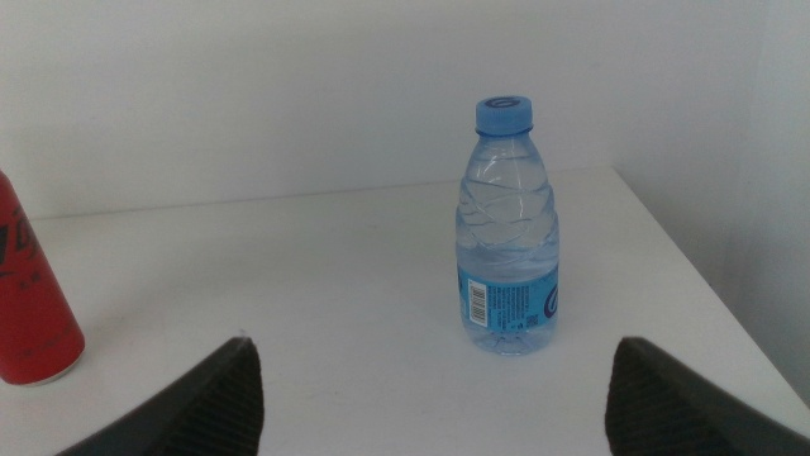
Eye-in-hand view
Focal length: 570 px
Operator: Based on this wrist cam shot, is the can located at (x=28, y=310) left of where the TCP is now? Yes or no?
Robot: Yes
Operator: How far forward of the tool tip is the can located at (x=28, y=310), along the tool axis? Give it in millimeters. Digits only.
Robot: 240
